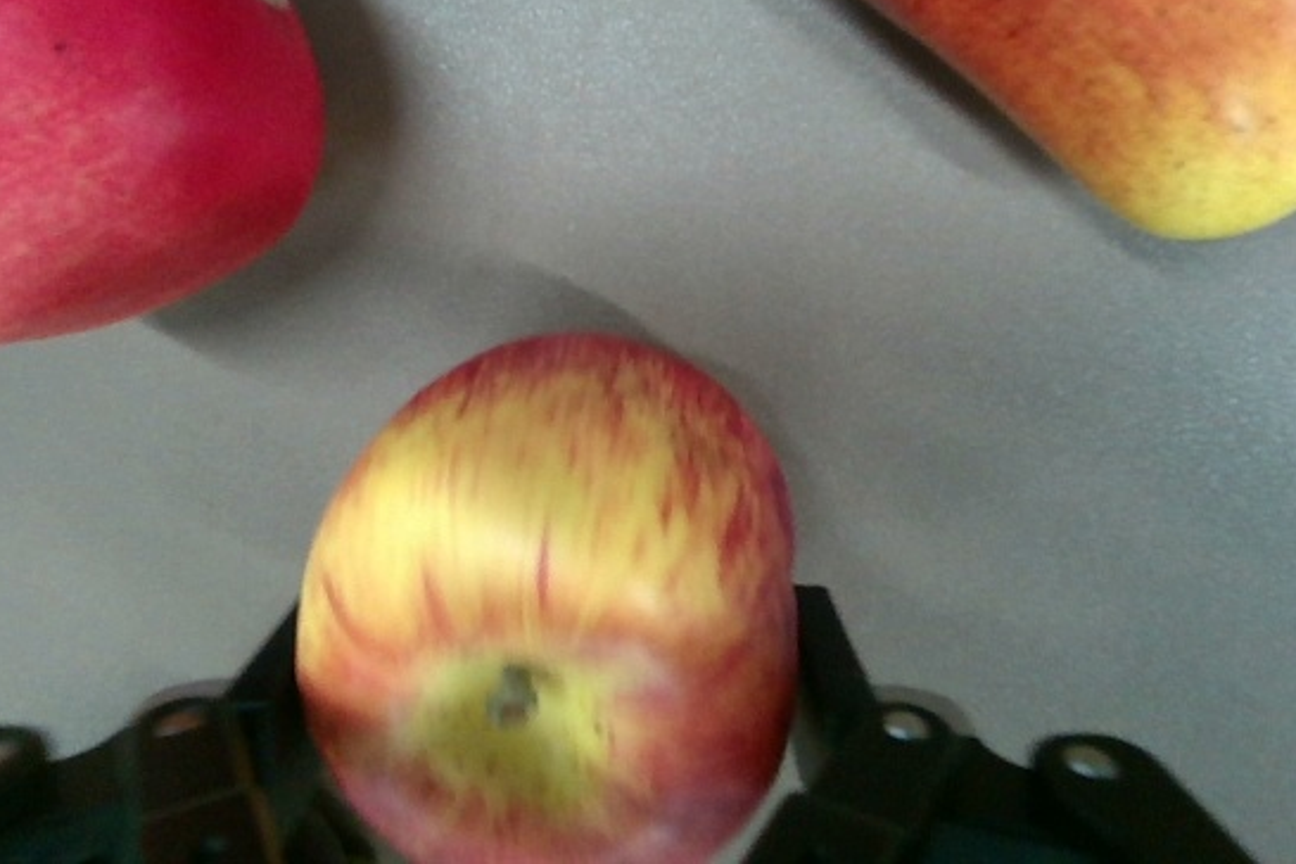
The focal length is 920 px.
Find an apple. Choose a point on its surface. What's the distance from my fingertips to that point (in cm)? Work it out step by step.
Where the fingertips would meet: pixel (566, 652), depth ≈ 16.4 cm
Apple: pixel (547, 637), depth ≈ 10.7 cm
Ahead = object depth - fingertip depth = 10.7 - 16.4 = -5.7 cm
Right of the fingertips ≈ 0.1 cm
Down from the fingertips ≈ -2.4 cm
Straight-line distance = √(ahead² + right² + down²) = √((-5.7)² + 0.1² + (-2.4)²) = 6.2 cm
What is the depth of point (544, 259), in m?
0.167
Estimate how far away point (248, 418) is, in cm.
18.0
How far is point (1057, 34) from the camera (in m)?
0.112
